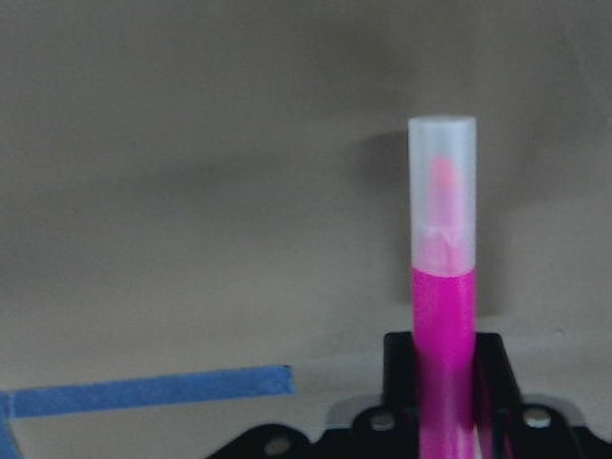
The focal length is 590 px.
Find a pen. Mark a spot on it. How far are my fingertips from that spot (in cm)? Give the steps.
Where the fingertips would meet: at (442, 369), depth ≈ 16.0 cm
Pen: at (442, 140), depth ≈ 13.9 cm
Forward = object depth - fingertip depth = 13.9 - 16.0 = -2.1 cm
Right of the fingertips ≈ -0.2 cm
Down from the fingertips ≈ -6.1 cm
Total distance = sqrt(forward^2 + right^2 + down^2) = sqrt((-2.1)^2 + (-0.2)^2 + (-6.1)^2) = 6.5 cm
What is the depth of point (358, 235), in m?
0.17
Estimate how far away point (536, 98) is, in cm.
15.4
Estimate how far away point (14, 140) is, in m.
0.17
